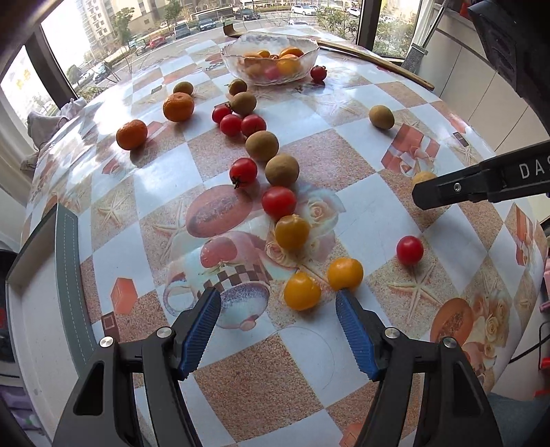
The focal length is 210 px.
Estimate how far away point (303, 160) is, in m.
0.169
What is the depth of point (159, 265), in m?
0.139
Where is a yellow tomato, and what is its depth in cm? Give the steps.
Location: (303, 291)
Opposite edges: (290, 308), (314, 278)
Span in pixels = sqrt((314 - 290)**2 + (308 - 278)**2) = 38 px
Physical span ~ 2.2 cm
Distance from the camera = focal length * physical span / span in pixels = 210 * 2.2 / 38 = 12.2 cm
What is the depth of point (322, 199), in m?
0.153
